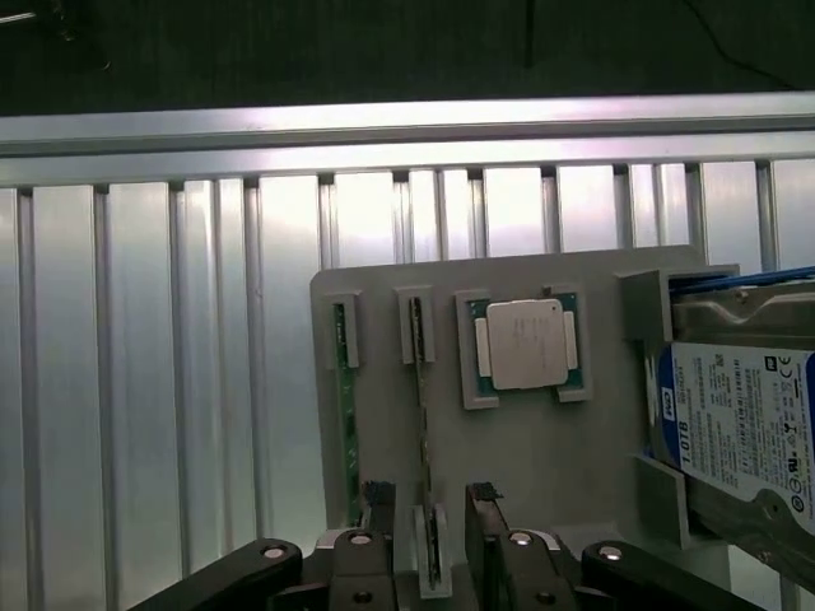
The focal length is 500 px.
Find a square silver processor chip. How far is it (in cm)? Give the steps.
Position in the image: (527, 334)
Edges: (523, 300), (531, 388)
Apparent size = sqrt((531 - 523)^2 + (388 - 300)^2) = 88 px
Physical size ≈ 4.3 cm
Depth = focal length * physical size / apparent size = 500 * 4.3 / 88 = 24.4 cm
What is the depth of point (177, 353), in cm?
26.3
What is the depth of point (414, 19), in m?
1.133
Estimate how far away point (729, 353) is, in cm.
19.0
